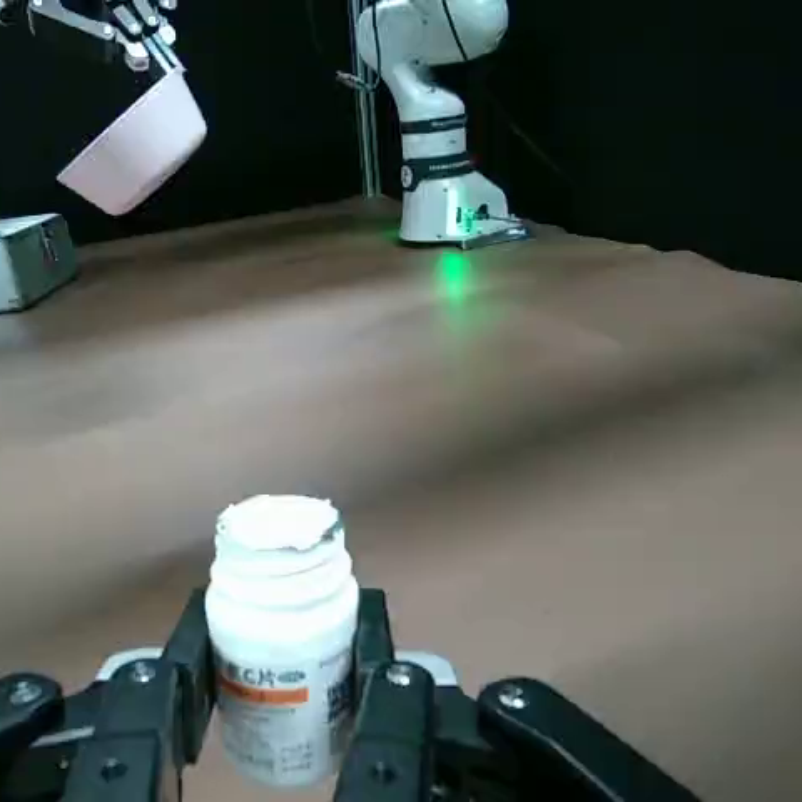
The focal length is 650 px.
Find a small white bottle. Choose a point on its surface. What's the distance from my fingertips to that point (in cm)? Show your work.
Where the fingertips would meet: pixel (291, 620), depth ~ 15.6 cm
Small white bottle: pixel (283, 592), depth ~ 12.1 cm
Forward = object depth - fingertip depth = 12.1 - 15.6 = -3.5 cm
Right of the fingertips ~ 0.0 cm
Down from the fingertips ~ -1.7 cm
Straight-line distance = sqrt(forward**2 + right**2 + down**2) = sqrt((-3.5)**2 + 0.0**2 + (-1.7)**2) = 3.9 cm
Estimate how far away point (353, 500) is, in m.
0.461
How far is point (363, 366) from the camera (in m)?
0.681
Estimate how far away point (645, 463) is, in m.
0.461
